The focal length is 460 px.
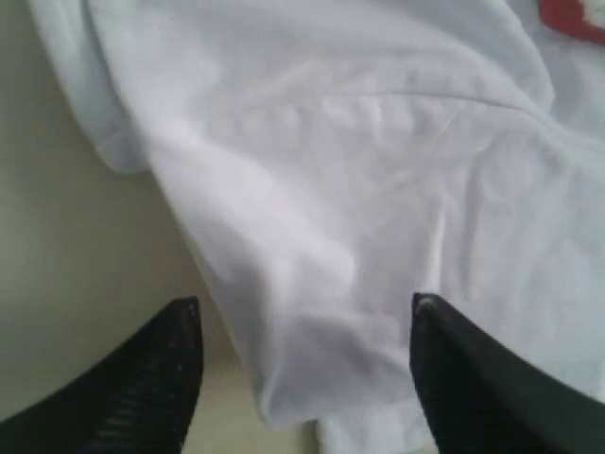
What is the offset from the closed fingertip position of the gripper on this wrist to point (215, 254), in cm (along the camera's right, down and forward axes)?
(-2.9, -1.6, 2.6)

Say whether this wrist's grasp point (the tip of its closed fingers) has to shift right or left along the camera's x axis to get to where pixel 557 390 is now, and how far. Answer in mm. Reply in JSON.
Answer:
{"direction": "right", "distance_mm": 39}

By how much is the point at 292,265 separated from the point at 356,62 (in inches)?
2.75

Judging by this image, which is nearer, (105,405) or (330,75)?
(105,405)

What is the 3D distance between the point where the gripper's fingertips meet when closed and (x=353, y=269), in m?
0.05

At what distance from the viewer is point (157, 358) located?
0.290 ft

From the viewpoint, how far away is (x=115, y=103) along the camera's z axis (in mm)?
137

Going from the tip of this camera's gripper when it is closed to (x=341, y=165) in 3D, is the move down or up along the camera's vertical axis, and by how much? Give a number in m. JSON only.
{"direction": "up", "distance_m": 0.046}

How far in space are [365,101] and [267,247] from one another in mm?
58

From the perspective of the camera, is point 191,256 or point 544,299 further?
point 544,299

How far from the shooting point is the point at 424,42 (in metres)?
0.16

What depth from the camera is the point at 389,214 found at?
0.17 meters

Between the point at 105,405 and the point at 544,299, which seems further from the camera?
the point at 544,299

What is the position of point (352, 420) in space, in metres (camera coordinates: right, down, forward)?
(0.019, 0.079, 0.173)

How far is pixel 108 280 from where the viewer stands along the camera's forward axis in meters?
0.14

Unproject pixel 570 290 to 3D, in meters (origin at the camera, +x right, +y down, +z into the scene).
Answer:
(0.109, 0.034, 0.190)

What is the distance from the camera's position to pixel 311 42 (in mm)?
149

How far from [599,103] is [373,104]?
93 mm

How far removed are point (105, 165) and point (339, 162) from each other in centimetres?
7.4

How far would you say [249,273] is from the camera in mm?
147

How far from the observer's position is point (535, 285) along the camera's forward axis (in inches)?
7.31

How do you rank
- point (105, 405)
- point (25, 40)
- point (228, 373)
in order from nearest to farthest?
point (105, 405), point (25, 40), point (228, 373)

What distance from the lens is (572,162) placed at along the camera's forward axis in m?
0.18

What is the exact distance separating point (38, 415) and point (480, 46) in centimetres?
16.4

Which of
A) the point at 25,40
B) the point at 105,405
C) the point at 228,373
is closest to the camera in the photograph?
the point at 105,405

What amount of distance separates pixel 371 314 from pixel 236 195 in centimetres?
6.4

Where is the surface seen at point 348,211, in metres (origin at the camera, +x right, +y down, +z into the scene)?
(0.017, 0.002, 0.163)
